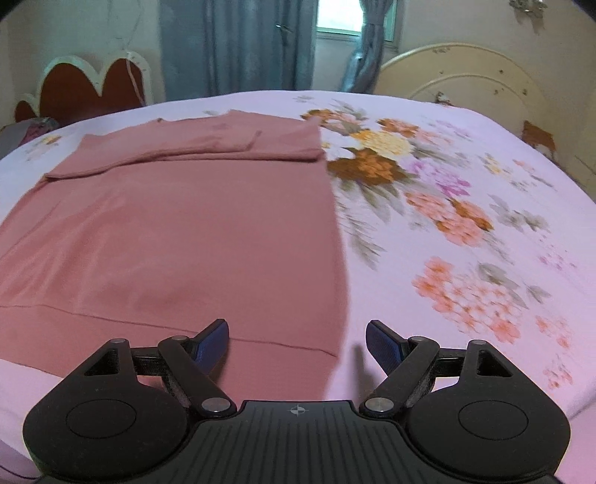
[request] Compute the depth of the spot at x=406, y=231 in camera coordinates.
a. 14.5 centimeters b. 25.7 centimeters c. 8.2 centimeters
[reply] b
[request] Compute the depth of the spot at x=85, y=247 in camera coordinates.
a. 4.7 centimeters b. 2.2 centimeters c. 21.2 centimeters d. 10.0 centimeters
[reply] c
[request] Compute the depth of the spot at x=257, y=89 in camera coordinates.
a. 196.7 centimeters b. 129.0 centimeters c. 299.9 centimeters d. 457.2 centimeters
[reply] b
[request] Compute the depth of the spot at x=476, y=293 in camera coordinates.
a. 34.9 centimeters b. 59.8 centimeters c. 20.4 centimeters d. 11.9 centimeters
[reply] c
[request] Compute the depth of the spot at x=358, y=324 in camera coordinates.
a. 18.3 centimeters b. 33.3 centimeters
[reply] a
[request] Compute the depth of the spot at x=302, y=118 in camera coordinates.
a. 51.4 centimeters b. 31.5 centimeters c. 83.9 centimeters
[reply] a
